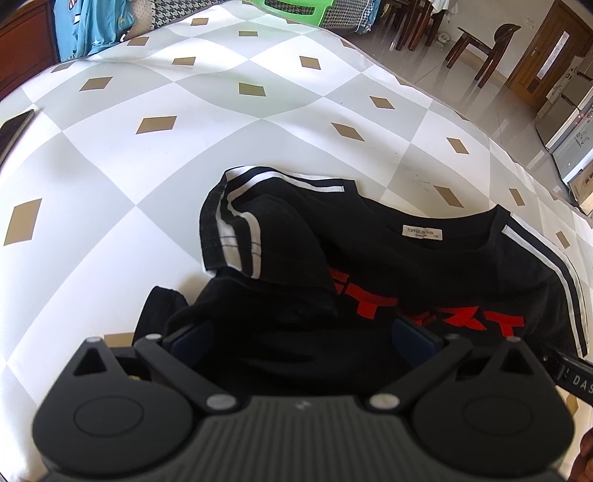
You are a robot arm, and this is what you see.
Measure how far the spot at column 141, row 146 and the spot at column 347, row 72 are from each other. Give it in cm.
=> 46cm
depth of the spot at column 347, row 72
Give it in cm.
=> 49cm
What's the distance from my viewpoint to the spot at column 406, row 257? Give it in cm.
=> 21cm
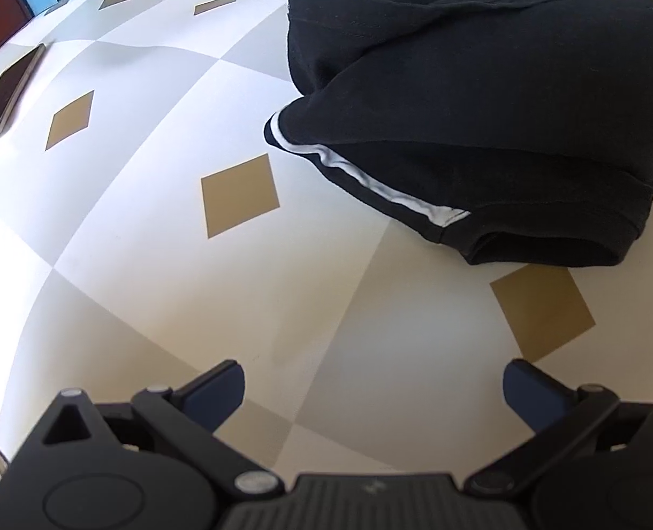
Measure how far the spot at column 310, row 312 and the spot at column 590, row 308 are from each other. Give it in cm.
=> 15cm
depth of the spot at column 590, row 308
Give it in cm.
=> 18cm
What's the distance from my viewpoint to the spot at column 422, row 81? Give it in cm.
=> 16cm
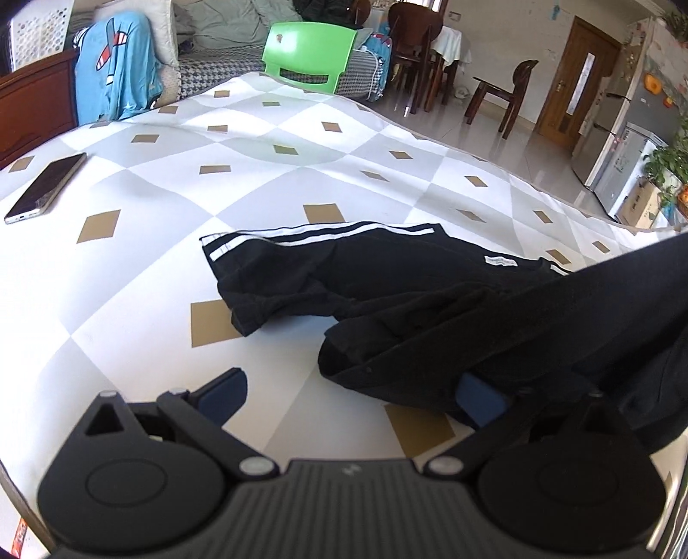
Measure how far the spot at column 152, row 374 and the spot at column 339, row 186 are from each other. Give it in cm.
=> 33cm
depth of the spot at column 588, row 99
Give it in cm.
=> 284cm
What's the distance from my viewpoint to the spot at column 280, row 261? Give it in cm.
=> 27cm
